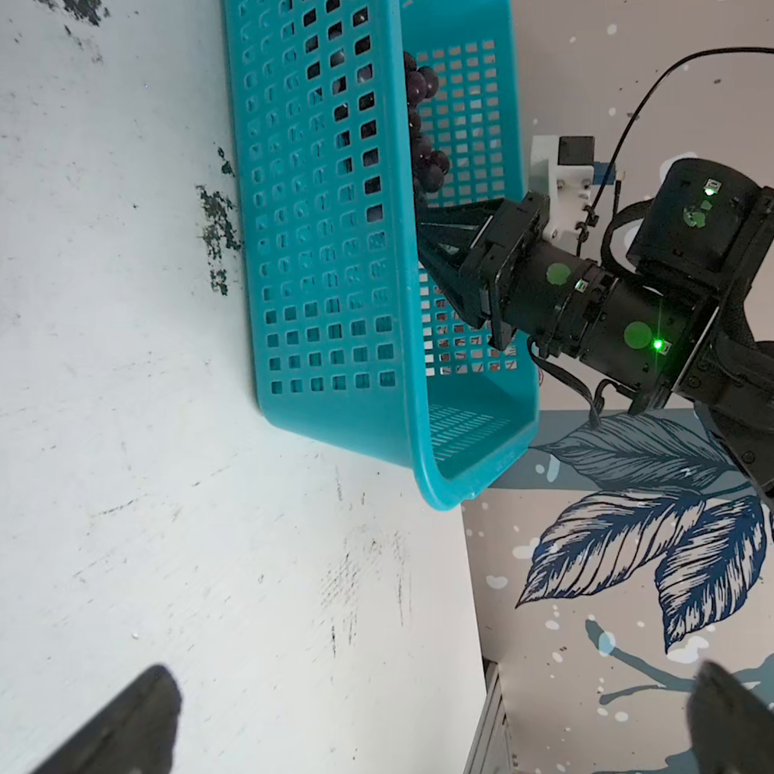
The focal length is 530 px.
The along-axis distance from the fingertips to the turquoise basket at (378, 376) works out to 13.4 centimeters.
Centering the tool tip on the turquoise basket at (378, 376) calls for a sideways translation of 2.1 centimeters left.
